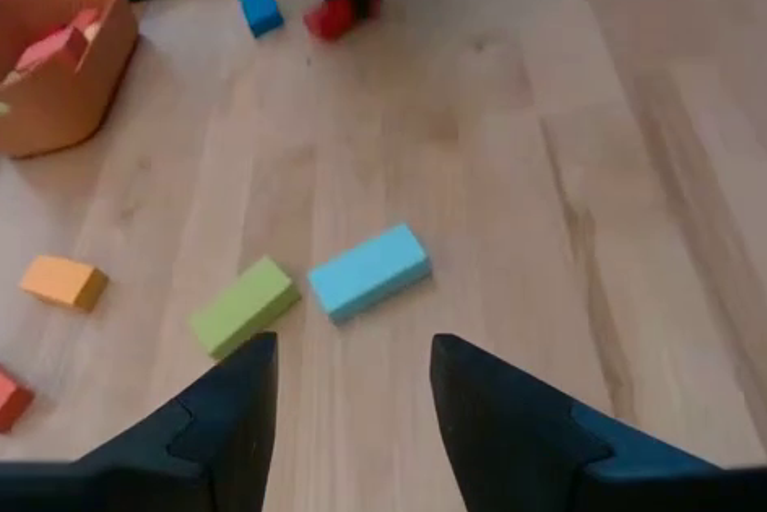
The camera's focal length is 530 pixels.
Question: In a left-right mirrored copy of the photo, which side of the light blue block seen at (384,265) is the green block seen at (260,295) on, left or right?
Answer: right

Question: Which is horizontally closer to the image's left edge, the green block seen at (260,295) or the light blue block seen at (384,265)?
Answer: the green block

